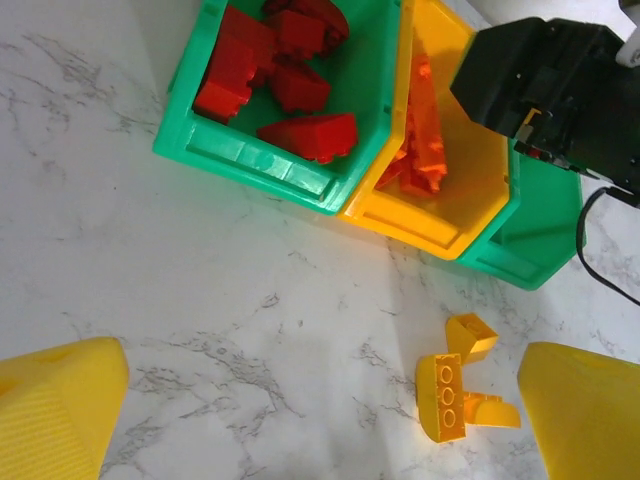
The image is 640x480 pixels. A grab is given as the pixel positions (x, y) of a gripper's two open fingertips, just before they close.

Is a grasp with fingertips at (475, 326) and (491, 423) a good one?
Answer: No

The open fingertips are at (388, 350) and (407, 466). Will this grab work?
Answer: No

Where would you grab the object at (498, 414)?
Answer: [[417, 436], [482, 385]]

